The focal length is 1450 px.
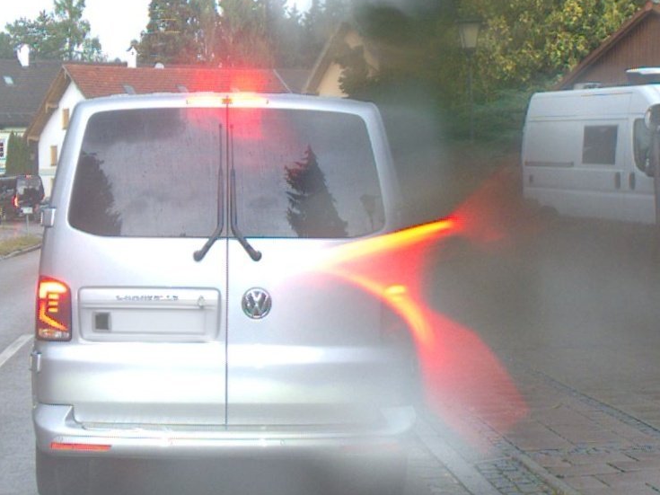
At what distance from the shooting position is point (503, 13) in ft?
93.9

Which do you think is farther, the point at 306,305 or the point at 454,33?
the point at 454,33

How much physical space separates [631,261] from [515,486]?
9669mm

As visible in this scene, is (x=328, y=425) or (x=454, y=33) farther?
(x=454, y=33)

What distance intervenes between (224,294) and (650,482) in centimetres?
246

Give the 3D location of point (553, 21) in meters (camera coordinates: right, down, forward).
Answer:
(4.22, -4.09, 27.75)

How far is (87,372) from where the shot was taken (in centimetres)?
652

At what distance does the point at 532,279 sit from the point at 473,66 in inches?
279

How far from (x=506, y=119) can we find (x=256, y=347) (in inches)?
843

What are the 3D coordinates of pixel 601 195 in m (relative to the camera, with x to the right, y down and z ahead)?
(3.86, -0.72, 21.08)

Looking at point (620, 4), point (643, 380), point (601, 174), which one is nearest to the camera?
point (643, 380)

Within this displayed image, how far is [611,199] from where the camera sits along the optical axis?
20854 mm

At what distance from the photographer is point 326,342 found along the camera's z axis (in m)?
6.60

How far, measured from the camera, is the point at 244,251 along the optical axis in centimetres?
654

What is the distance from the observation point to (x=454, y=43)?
2989 centimetres

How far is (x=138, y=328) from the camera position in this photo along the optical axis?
6.51 metres

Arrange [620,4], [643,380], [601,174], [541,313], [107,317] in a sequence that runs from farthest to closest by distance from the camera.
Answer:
1. [620,4]
2. [601,174]
3. [541,313]
4. [643,380]
5. [107,317]

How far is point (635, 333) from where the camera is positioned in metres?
14.9

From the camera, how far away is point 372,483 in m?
6.51

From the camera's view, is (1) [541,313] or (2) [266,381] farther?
(1) [541,313]

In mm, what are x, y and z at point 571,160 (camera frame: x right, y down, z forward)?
(3578, -1239, 21875)

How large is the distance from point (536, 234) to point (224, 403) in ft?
51.8

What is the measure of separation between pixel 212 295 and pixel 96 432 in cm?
78
